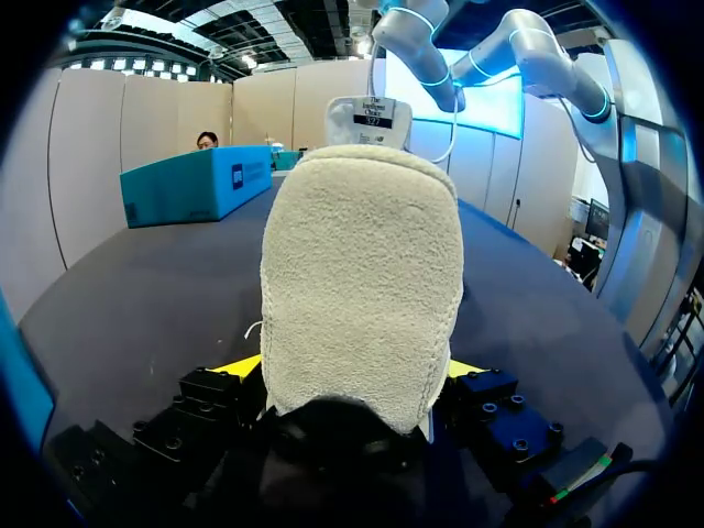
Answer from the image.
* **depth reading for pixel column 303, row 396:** 62 millimeters
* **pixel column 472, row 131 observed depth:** 1651 millimeters
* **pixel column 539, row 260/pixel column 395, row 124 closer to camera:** pixel column 395, row 124
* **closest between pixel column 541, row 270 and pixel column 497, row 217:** pixel column 541, row 270
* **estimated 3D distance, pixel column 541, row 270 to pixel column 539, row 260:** 48 millimeters
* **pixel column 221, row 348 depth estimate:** 141 millimeters
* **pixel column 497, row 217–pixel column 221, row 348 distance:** 2524 millimeters
